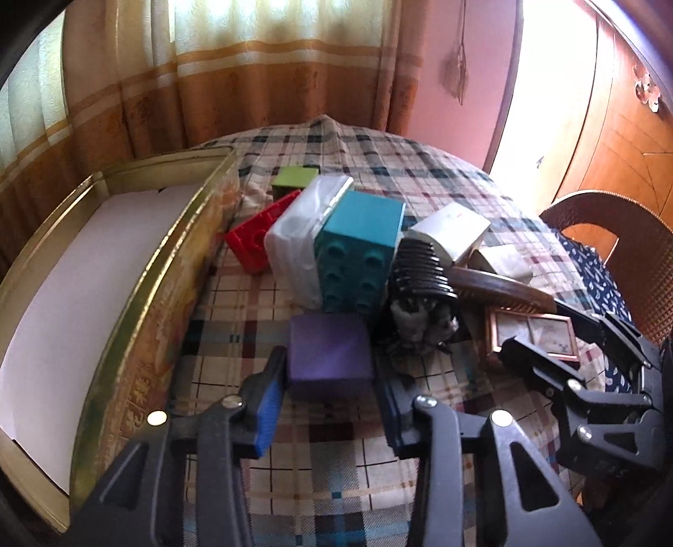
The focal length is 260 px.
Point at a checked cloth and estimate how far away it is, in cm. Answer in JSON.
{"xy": [330, 483], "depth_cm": 9.0}
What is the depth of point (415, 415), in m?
0.073
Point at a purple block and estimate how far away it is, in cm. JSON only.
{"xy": [328, 354], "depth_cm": 11.1}
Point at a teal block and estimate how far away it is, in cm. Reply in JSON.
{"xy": [353, 248], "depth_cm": 10.7}
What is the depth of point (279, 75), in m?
0.468
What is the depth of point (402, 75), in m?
0.464
